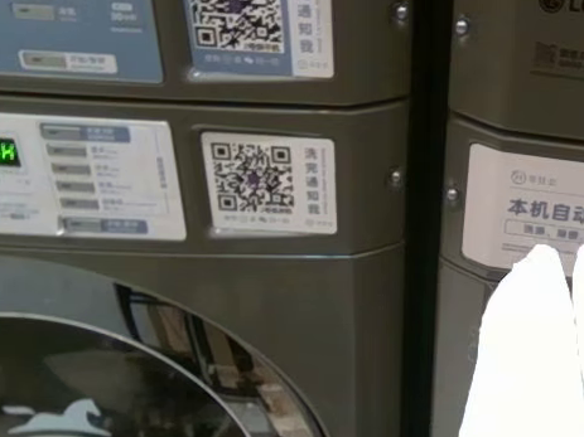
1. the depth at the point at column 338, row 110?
63.8 centimeters.
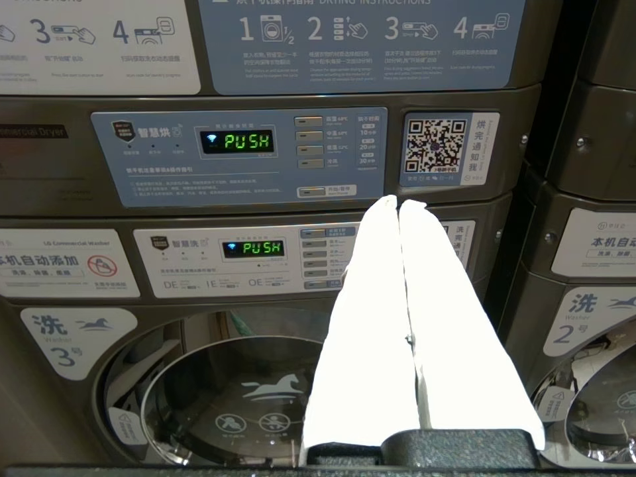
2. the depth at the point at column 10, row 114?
43.5 centimeters.
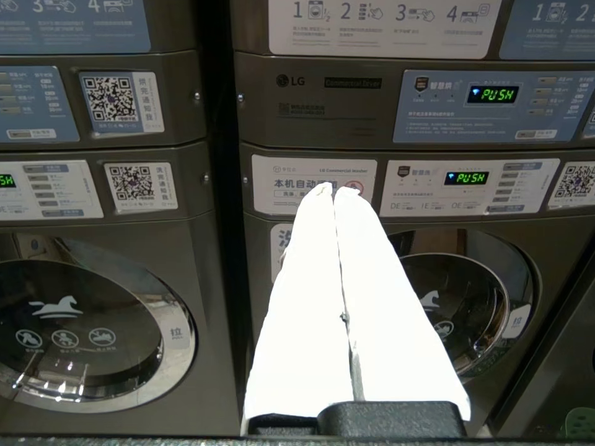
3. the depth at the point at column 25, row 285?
76.4 centimeters.
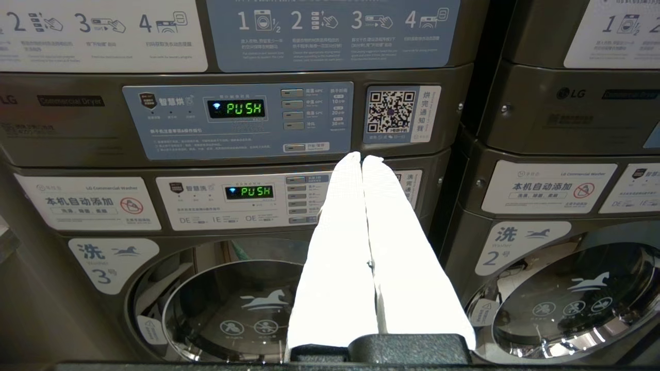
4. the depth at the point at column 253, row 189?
51.2 centimeters.
